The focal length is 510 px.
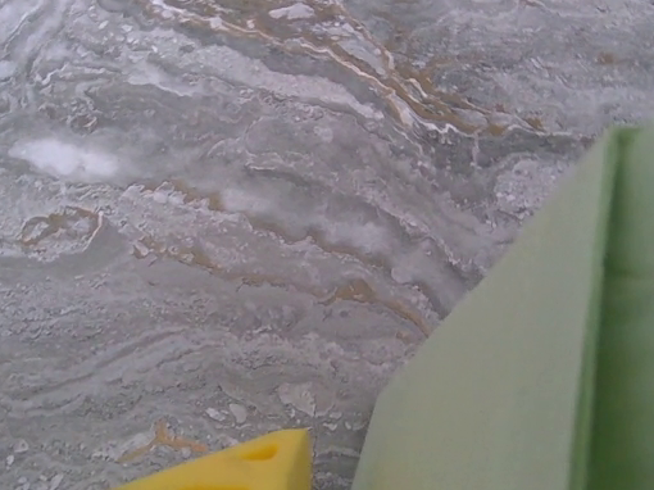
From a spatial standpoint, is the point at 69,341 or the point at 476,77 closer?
the point at 69,341

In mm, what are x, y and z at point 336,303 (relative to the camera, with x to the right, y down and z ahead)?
(3, 17, 143)

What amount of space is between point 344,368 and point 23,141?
0.403 ft

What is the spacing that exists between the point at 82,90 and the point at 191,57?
0.04 metres

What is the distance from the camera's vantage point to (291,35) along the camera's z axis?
0.622ft

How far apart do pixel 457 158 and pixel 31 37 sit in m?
0.15

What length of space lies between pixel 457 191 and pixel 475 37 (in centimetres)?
7.2

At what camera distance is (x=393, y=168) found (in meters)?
0.17

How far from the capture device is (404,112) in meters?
0.18

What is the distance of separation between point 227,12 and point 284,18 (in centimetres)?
2.1

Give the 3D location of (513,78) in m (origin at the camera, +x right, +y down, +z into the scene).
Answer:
(0.069, -0.062, 0.186)

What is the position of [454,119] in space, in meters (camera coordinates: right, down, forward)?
(0.045, -0.044, 0.175)

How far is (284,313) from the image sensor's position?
14.1 centimetres

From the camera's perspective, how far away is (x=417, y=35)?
193mm

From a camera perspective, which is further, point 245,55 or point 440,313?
point 245,55

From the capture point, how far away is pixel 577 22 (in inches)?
7.92

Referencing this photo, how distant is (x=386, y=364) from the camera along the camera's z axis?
13.6 cm

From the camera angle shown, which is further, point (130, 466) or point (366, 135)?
point (366, 135)

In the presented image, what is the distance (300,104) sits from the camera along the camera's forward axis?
0.17 m

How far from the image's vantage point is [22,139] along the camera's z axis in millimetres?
164

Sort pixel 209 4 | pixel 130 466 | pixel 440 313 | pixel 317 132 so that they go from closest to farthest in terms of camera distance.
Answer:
pixel 130 466 → pixel 440 313 → pixel 317 132 → pixel 209 4

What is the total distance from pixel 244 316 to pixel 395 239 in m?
0.05

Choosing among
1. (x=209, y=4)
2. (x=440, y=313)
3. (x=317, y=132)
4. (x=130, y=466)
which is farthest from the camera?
(x=209, y=4)
